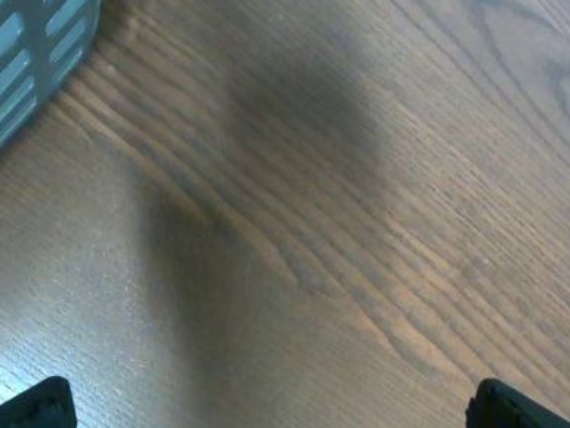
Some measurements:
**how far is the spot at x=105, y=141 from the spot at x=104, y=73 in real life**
As the crow flies, the spot at x=104, y=73 to the spot at x=105, y=141 is 3.9 centimeters.

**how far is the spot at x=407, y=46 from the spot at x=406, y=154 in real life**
As the crow flies, the spot at x=406, y=154 to the spot at x=407, y=46 is 7.8 centimeters.

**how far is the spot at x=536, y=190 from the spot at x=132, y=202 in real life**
As the crow flies, the spot at x=132, y=202 to the spot at x=536, y=190 is 28.1 centimeters.

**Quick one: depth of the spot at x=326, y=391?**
The depth of the spot at x=326, y=391 is 27.2 centimeters.

